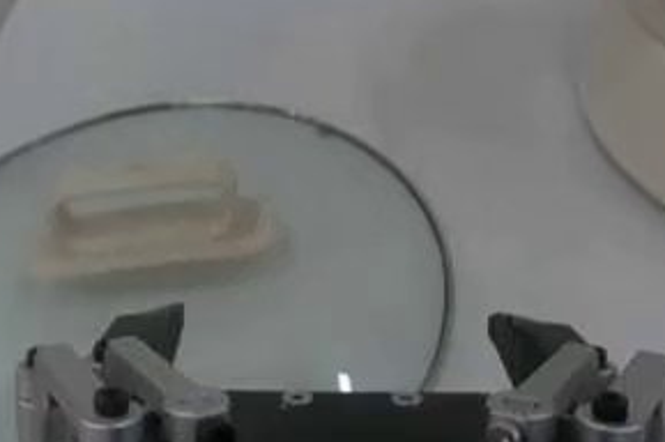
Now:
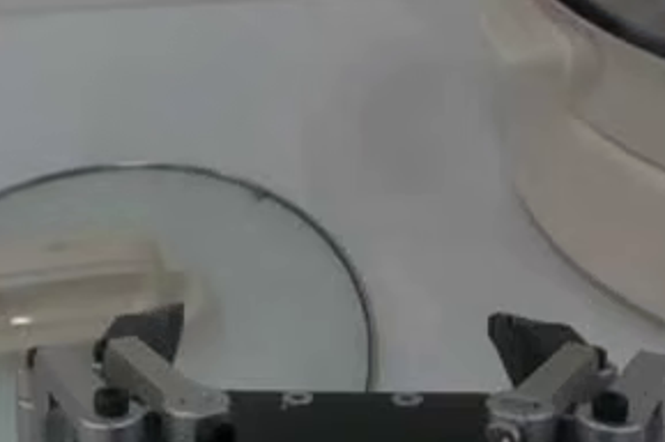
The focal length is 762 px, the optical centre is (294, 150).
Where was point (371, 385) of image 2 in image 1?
[447, 321]
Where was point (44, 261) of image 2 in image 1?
[119, 185]
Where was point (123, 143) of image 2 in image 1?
[184, 84]
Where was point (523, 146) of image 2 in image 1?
[599, 78]
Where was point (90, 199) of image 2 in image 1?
[156, 135]
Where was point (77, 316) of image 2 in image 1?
[153, 240]
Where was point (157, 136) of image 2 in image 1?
[218, 78]
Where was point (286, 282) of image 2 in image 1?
[356, 214]
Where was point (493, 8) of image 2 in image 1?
out of view
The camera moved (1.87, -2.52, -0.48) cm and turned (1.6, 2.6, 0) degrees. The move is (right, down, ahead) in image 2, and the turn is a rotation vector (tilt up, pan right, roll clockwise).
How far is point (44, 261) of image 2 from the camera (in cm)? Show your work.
In image 1: (119, 185)
Lens distortion: small
Corrected for the turn = (119, 185) rotated by (-1.6, -2.6, 0) degrees = (82, 207)
Parallax in y = 207 - 261 = -54 px
Pixels from centre = 207 - 150 = 57 px
Depth = (focal length × move down - pixels from centre × move ahead) / parallax = (762 × (-2.52) - 57 × (-0.48)) / (-54) = (-1920.24 - (-27.36)) / (-54) = -1892.88 / (-54) = 35.1 cm
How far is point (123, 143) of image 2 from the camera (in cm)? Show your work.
In image 1: (184, 84)
Lens distortion: small
Corrected for the turn = (184, 84) rotated by (-1.6, -2.6, 0) degrees = (149, 105)
Parallax in y = 105 - 143 = -38 px
Pixels from centre = 105 - 150 = -45 px
Depth = (focal length × move down - pixels from centre × move ahead) / parallax = (762 × (-2.52) - (-45) × (-0.48)) / (-38) = (-1920.24 - 21.6) / (-38) = -1941.84 / (-38) = 51.1 cm
